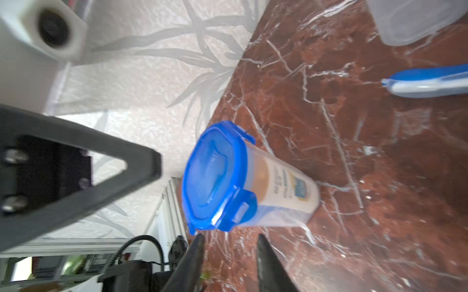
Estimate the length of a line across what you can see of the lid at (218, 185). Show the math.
True span: about 8.0 cm
Edge pixels: (217, 123), (220, 229)
Apparent span = sqrt((220 - 217)^2 + (229 - 123)^2) = 106 px
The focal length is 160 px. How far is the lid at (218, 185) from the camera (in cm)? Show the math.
Distance = focal length * true span / apparent span = 160 * 8.0 / 106 = 12.1 cm
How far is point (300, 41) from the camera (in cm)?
30.2
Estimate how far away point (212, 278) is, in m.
0.299
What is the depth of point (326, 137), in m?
0.217
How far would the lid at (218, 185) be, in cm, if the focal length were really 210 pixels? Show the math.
Distance = focal length * true span / apparent span = 210 * 8.0 / 106 = 15.8 cm
